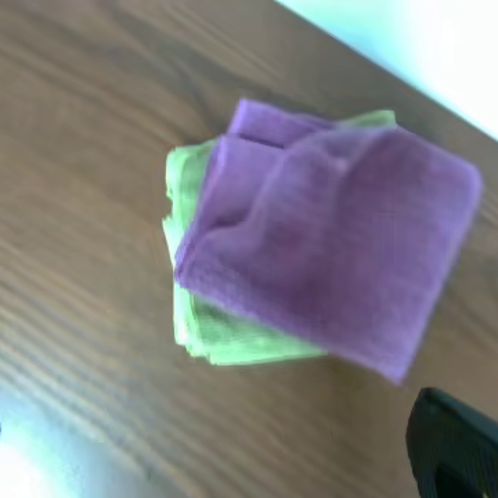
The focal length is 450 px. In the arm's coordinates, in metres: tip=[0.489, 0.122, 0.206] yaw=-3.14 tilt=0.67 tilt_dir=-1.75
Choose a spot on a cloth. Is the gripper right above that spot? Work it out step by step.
Cloth: pixel (320, 248)
Where the gripper would land: (151, 361)
Offset right in the picture ≈ 0.084 m
Offset up in the picture ≈ 0.064 m
Picture right, in the arm's axes = (cos(yaw), sin(yaw)) = (cos(-3.14), sin(-3.14)) = (-1.000, -0.002)
Picture up, in the arm's axes = (-sin(yaw), cos(yaw)) = (0.002, -1.000)
Move = offset right × picture right + offset up × picture up = 0.084 × (-1.000, -0.002) + 0.064 × (0.002, -1.000) = (-0.084, -0.064) m
Target = tip + move = (0.489, 0.122) + (-0.084, -0.064) = (0.405, 0.058) m
Length of the move = √((-0.084)² + (-0.064)²) = 0.106 m
Lined up (within 0.02 m)? 0.106 ≥ 0.02, so no
